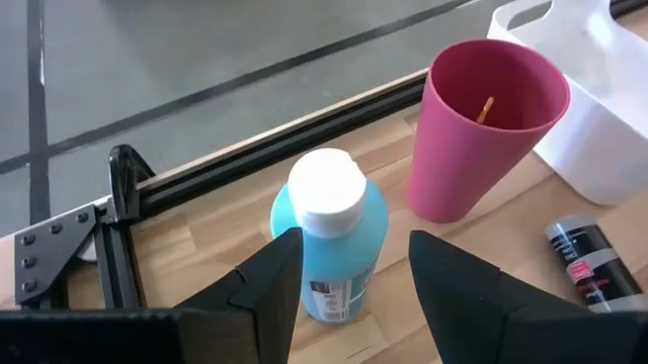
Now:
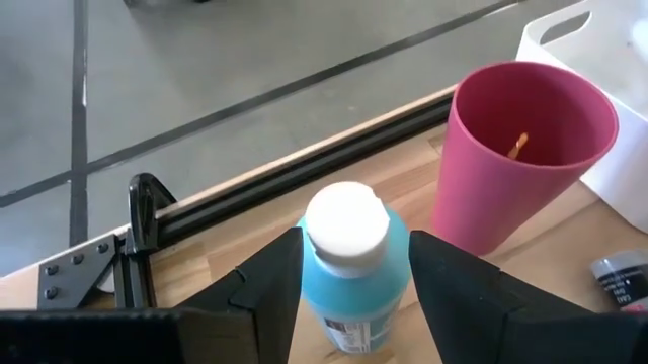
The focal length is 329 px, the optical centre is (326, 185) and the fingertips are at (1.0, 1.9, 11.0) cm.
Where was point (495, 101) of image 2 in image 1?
[466, 74]
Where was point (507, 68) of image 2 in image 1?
[478, 44]
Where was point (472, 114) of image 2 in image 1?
[445, 84]
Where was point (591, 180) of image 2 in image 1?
[548, 155]
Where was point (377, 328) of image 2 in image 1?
[356, 289]
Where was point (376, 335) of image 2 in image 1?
[355, 296]
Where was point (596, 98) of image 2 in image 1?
[553, 72]
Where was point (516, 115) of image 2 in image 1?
[484, 87]
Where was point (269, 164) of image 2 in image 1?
[248, 139]
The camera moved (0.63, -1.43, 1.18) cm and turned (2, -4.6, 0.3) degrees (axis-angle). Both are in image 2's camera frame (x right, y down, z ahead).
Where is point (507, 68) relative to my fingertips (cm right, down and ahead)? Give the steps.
Same point in image 1: (478, 44)
Lens distortion: small
Without the rotation = (478, 44) rotated by (-2, 4.6, -0.3) degrees = (508, 51)
Parallax in y = 51 - 68 = -17 px
Pixels from centre = 51 - 185 = -134 px
Depth = (focal length * move down - pixels from centre * move ahead) / parallax = (329 * (-1.43) - (-134) * 1.18) / (-17) = (-470.47 - (-158.12)) / (-17) = -312.35 / (-17) = 18.4 cm
Right of the camera = (x - centre x) * depth / focal length = (507 - 326) * 18.4 / 329 = 10.1 cm
Down from the camera = (y - centre y) * depth / focal length = (68 - 185) * 18.4 / 329 = -6.5 cm
From the fingertips = (right, down, depth) - fingertips = (10.1, -6.5, 18.4) - (1.0, 1.9, 11.0) = (9.1, -8.4, 7.4) cm
Between the fingers? no
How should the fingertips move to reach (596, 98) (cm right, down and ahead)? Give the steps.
Same point in image 1: (553, 72)
Lens distortion: small
Without the rotation = (553, 72) rotated by (-2, 4.6, -0.3) degrees = (591, 77)
Parallax in y = 77 - 98 = -21 px
Pixels from centre = 77 - 185 = -108 px
Depth = (focal length * move down - pixels from centre * move ahead) / parallax = (329 * (-1.43) - (-108) * 1.18) / (-21) = (-470.47 - (-127.44)) / (-21) = -343.03 / (-21) = 16.3 cm
Right of the camera ~ 13.6 cm
Down from the camera ~ -4.4 cm
From the fingertips = (right, down, depth) - fingertips = (13.6, -4.4, 16.3) - (1.0, 1.9, 11.0) = (12.6, -6.3, 5.3) cm
Between the fingers? no
